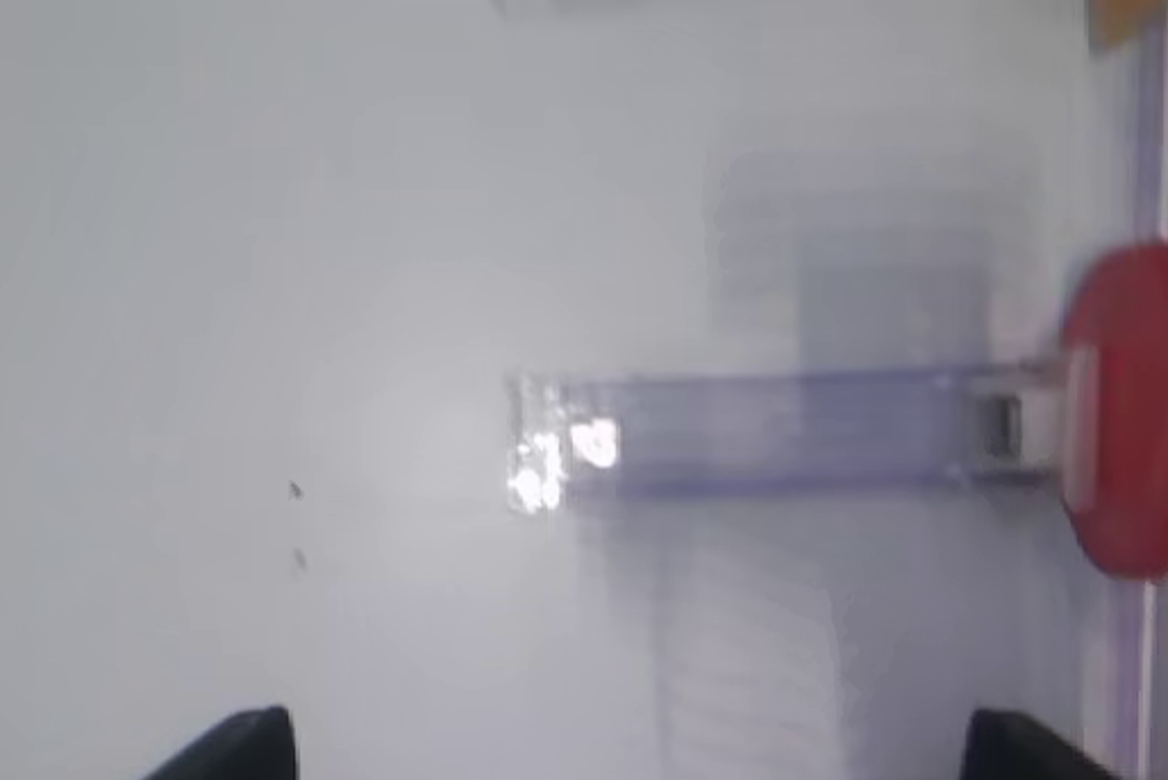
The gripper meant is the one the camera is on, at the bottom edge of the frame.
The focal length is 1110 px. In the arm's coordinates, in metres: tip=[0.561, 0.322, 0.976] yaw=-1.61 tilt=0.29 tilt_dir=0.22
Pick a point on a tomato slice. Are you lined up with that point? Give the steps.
Tomato slice: pixel (1144, 405)
Where the gripper would land: (667, 524)
Error right in the picture ~ 0.108 m
Error up in the picture ~ 0.034 m
Picture right, in the arm's axes = (cos(yaw), sin(yaw)) = (cos(-1.61), sin(-1.61)) = (-0.039, -0.999)
Picture up, in the arm's axes = (-sin(yaw), cos(yaw)) = (0.999, -0.039)
Move = error right * picture right + error up * picture up = 0.108 * (-0.039, -0.999) + 0.034 * (0.999, -0.039) = (0.030, -0.109) m
Target = tip + move = (0.561, 0.322) + (0.030, -0.109) = (0.591, 0.213) m
Distance to move = sqrt(0.030**2 + (-0.109)**2) = 0.113 m
Lined up (within 0.02 m)? 0.113 >= 0.02, so no
